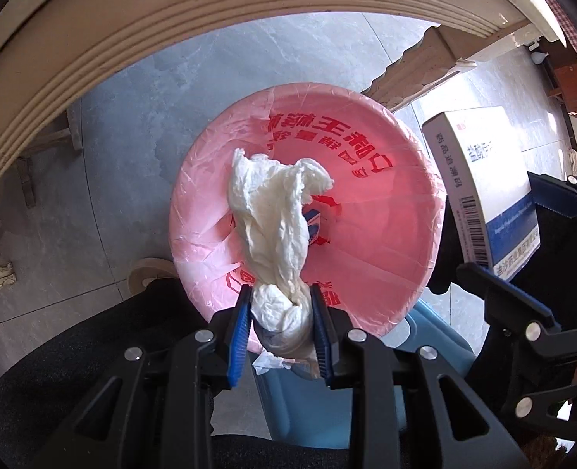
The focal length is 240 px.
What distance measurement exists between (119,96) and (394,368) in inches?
24.93

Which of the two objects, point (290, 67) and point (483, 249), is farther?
point (290, 67)

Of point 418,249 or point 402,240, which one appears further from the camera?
point 402,240

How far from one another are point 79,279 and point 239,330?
23.04 inches

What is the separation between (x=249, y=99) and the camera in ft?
0.561

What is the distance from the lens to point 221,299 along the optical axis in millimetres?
210

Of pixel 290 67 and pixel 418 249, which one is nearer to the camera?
pixel 418 249

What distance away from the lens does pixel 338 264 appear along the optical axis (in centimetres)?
35.7

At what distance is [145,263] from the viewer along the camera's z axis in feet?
1.280

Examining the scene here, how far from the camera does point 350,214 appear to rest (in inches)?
14.90

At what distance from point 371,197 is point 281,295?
247 millimetres

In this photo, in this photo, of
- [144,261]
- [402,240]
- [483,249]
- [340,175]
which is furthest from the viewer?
[144,261]

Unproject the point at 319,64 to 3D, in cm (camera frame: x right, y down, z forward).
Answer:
(7.4, -38.1, 43.5)

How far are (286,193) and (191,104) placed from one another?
44.2cm

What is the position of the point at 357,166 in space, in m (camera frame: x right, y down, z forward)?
(0.088, -0.086, 0.284)

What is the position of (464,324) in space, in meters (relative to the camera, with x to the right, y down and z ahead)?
(0.596, 0.304, 0.602)

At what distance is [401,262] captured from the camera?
245mm

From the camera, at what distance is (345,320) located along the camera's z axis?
0.089 meters

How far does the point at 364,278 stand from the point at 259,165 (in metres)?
0.226

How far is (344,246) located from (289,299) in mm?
288

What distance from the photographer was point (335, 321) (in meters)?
0.089

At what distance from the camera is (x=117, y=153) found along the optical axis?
1.286 feet

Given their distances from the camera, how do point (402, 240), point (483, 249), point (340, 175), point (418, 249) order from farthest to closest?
point (340, 175) → point (402, 240) → point (418, 249) → point (483, 249)
